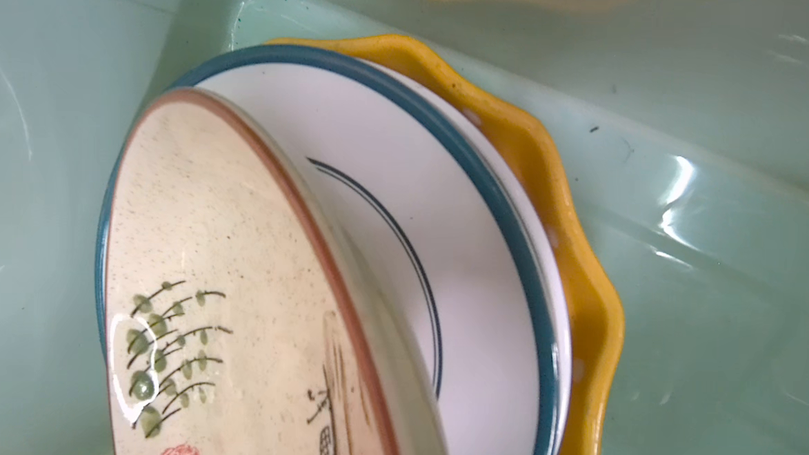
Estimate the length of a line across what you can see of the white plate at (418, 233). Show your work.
Actual size ≈ 12.5 cm
Opposite edges: (285, 46), (560, 443)
Size in pixels = √((560 − 285)² + (443 − 46)²) = 483 px
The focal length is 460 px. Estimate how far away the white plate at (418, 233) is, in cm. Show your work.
Distance = focal length × actual size / size in pixels = 460 × 12.5 / 483 = 11.9 cm
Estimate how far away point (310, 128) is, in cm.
12.8
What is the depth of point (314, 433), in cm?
14.5
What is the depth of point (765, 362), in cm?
13.3
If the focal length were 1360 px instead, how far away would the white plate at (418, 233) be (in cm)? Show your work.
Distance = focal length × actual size / size in pixels = 1360 × 12.5 / 483 = 35.2 cm
